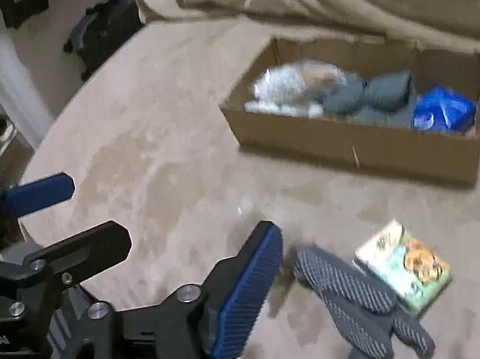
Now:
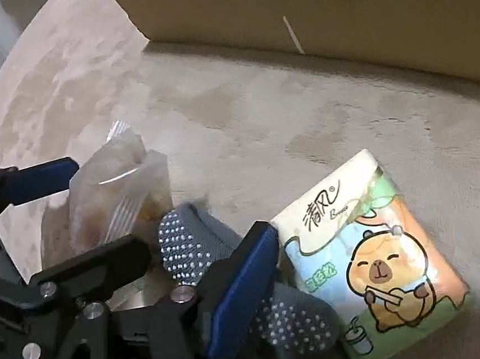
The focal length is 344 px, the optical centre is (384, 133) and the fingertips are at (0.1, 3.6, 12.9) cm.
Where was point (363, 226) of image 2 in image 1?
[405, 246]
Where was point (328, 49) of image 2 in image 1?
[374, 165]
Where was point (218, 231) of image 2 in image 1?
[330, 256]
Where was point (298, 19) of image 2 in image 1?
[361, 150]
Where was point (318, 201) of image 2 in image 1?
[381, 239]
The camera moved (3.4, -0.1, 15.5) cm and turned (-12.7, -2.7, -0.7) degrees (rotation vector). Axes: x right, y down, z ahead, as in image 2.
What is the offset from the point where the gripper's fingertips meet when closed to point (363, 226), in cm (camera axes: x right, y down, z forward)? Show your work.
In image 1: (405, 246)
Lens distortion: too large to triangulate
Estimated depth ≈ 10.4 cm
Right of the camera = (x - centre x) * depth / focal length = (363 - 384) * 10.4 / 344 = -0.6 cm
Down from the camera = (y - centre y) * depth / focal length = (226 - 133) * 10.4 / 344 = 2.8 cm
From the fingertips = (right, down, depth) - fingertips = (-0.6, 2.8, 10.4) - (0.1, 3.6, 12.9) = (-0.7, -0.8, -2.5) cm
Would the fingertips close on that exact spot? maybe
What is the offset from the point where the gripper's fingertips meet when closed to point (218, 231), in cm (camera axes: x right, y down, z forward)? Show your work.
In image 1: (330, 256)
Lens distortion: too large to triangulate
Estimated depth ≈ 11.2 cm
Right of the camera ≈ -6.1 cm
Down from the camera ≈ 3.6 cm
From the fingertips = (right, down, depth) - fingertips = (-6.1, 3.6, 11.2) - (0.1, 3.6, 12.9) = (-6.2, 0.0, -1.7) cm
Would the fingertips close on that exact spot? no
